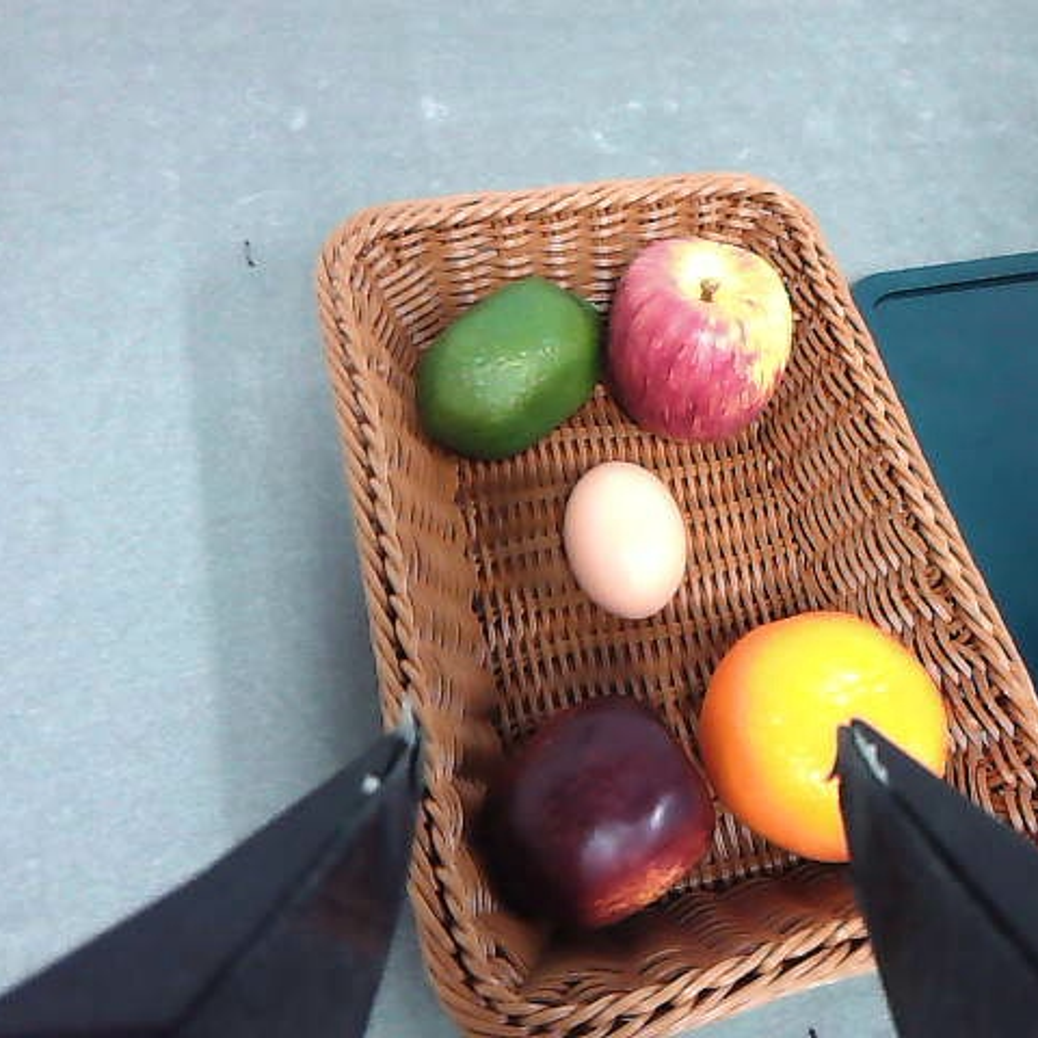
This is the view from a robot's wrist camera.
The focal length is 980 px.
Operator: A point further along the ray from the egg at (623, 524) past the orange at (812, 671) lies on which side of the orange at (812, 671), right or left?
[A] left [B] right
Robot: B
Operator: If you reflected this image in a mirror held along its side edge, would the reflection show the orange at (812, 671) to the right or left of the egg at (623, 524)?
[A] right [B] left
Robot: B
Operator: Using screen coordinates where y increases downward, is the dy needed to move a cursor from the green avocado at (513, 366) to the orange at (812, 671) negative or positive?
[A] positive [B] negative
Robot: A
